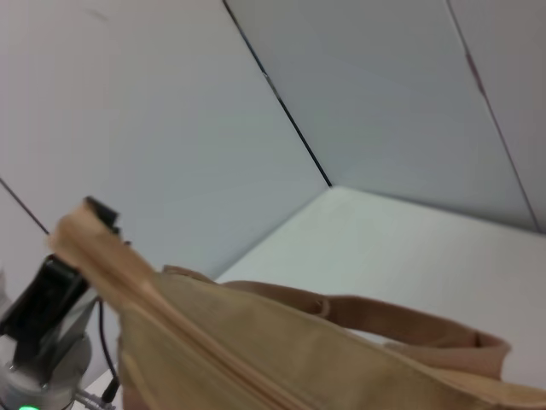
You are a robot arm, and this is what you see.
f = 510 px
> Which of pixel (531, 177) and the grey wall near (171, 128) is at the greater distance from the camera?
My answer is the grey wall near (171, 128).
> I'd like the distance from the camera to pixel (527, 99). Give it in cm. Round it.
Its depth is about 45 cm.
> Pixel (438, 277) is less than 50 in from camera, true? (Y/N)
Y
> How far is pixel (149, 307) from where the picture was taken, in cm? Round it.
It's 23 cm away.
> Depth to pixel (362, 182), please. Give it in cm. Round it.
80 cm.
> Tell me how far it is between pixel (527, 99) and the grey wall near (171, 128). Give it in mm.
roughly 503 mm
